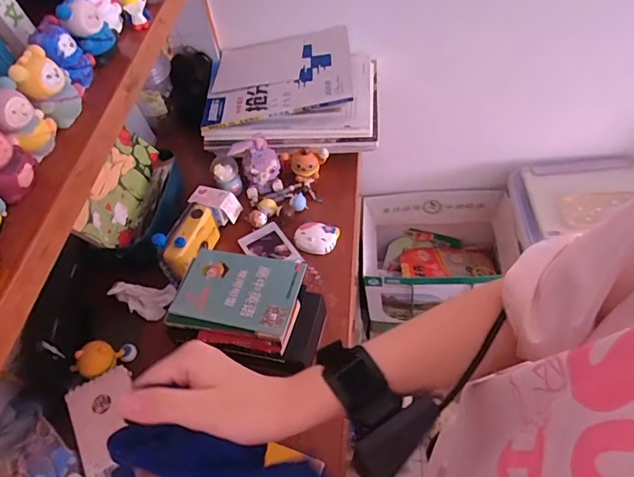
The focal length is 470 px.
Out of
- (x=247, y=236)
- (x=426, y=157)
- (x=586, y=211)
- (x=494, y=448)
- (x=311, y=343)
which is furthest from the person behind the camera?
(x=426, y=157)

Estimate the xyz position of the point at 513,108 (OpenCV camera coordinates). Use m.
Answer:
(0.389, -0.257, 0.922)

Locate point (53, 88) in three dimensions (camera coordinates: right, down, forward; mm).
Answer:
(-196, -111, 347)

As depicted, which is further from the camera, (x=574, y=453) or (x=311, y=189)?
(x=311, y=189)

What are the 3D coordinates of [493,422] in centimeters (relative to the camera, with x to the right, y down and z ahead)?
(11.9, 12.4, 31.5)

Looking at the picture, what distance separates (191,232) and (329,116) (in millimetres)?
305

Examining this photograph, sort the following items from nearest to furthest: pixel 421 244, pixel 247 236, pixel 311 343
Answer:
pixel 311 343, pixel 247 236, pixel 421 244

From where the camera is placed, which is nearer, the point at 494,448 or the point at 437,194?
the point at 494,448

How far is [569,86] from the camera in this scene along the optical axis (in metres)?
0.831

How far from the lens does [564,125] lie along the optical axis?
95.8 cm

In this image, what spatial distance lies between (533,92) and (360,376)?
2.451 feet

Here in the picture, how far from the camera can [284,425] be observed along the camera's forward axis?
30.1 centimetres

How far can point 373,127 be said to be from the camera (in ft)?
2.566

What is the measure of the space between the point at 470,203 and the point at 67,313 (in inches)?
36.74

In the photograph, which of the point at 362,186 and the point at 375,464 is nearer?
the point at 375,464

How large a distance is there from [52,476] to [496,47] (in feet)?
2.780

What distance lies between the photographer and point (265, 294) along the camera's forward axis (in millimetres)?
556

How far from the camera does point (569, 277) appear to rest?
295mm

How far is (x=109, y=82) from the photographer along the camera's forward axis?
0.403m

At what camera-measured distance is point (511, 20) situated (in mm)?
687

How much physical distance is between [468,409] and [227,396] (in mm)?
198

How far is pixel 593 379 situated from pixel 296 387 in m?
0.173

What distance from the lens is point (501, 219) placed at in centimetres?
116.2
